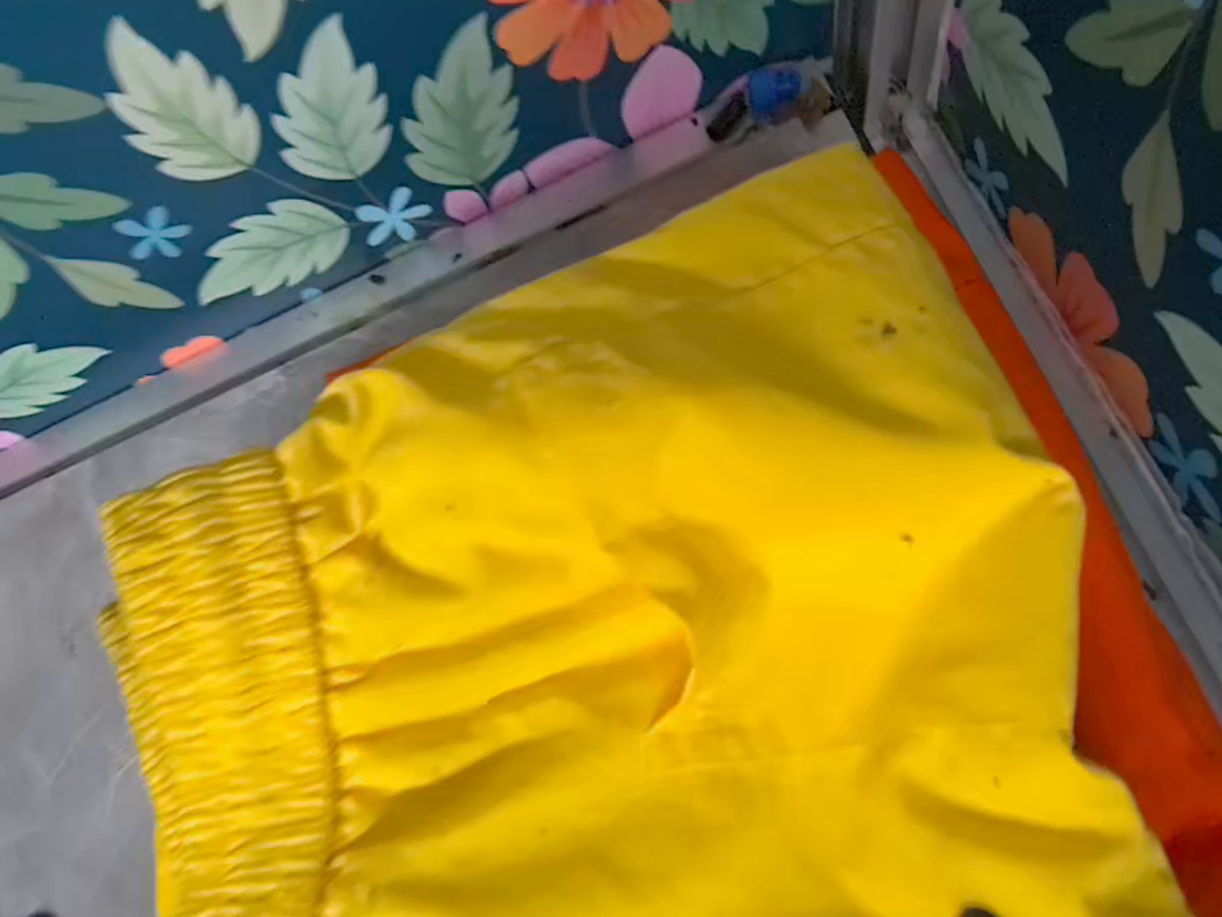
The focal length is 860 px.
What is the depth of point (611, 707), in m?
0.254
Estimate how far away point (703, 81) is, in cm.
37.9
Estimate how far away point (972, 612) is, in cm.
23.2
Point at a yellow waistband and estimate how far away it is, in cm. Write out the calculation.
Location: (229, 679)
Edge pixels: (153, 801), (335, 775)
Size in pixels = sqrt((335 - 153)^2 + (801 - 775)^2) = 184 px
True size: about 5.6 cm
Distance = focal length * true size / size in pixels = 860 * 5.6 / 184 = 26.2 cm
